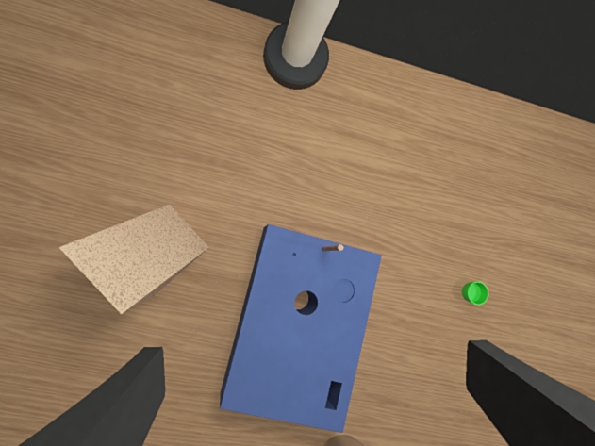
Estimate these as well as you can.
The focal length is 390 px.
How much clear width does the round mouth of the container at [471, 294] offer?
2.9 cm

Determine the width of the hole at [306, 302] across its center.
2.9 cm

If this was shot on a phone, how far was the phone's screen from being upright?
78 deg

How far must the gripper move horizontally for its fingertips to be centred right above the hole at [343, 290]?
11.9 cm

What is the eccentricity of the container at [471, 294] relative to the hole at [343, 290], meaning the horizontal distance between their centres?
20.7 cm

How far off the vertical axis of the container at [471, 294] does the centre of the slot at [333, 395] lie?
24.7 cm

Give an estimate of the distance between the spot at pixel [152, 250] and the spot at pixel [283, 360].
19.6 cm

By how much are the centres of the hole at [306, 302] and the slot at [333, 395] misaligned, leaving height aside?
11.3 cm

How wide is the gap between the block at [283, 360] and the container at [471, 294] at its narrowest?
14.8 cm

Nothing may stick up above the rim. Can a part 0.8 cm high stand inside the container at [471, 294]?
yes

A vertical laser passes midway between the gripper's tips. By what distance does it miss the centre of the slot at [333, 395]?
16.6 cm

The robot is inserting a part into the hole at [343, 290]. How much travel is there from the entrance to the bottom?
0.4 cm

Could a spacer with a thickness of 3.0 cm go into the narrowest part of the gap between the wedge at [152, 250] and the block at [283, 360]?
yes

